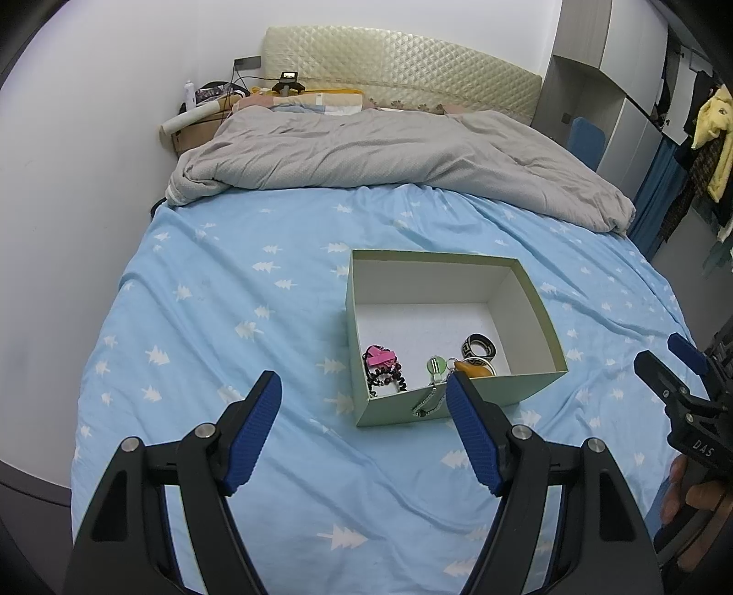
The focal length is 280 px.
Estimate the camera's range to the quilted headboard located at column 403, row 78. I need it in millimeters. No need to be exact.
Answer: 1213 mm
The grey duvet located at column 390, row 155 or the green charm located at column 436, row 366, farther from camera?
Answer: the grey duvet
For my depth test, please say which of the pale green open box located at column 418, row 324 and the point at column 361, row 461 is the farther object.
Answer: the pale green open box located at column 418, row 324
